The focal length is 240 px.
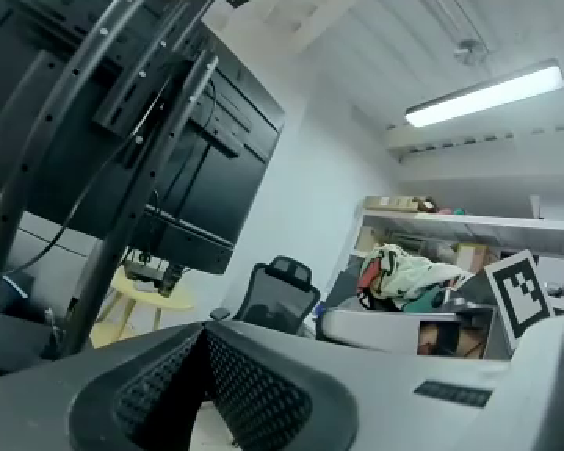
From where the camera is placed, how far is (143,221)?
528mm

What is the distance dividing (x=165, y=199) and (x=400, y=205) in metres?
2.22

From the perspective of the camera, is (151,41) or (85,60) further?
(151,41)

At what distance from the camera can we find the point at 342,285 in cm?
220.3

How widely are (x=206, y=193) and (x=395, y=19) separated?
196.2cm

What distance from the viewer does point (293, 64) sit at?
6.333 feet

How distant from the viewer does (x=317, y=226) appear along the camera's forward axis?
2.37m

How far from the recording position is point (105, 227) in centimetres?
43.5

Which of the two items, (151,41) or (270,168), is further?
(270,168)

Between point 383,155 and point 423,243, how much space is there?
3.797 feet

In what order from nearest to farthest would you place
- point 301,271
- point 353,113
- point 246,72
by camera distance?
1. point 246,72
2. point 301,271
3. point 353,113

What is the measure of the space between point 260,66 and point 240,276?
1746 millimetres

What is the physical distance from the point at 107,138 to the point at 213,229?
440 mm

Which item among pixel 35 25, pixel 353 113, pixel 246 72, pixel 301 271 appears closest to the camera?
pixel 35 25

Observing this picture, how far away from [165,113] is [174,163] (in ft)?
0.58

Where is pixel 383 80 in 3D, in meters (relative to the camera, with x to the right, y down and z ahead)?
(1.061, -1.359, 2.110)

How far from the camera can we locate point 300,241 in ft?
7.38

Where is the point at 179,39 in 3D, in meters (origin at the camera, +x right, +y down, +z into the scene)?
(-0.208, -0.426, 0.407)

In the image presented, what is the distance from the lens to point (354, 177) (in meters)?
2.67

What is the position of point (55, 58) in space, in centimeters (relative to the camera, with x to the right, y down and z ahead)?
(-42.1, -33.1, 25.3)

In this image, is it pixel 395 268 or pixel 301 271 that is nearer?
pixel 395 268

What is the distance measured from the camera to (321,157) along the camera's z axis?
228.8 centimetres

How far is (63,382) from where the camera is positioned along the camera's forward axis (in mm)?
43
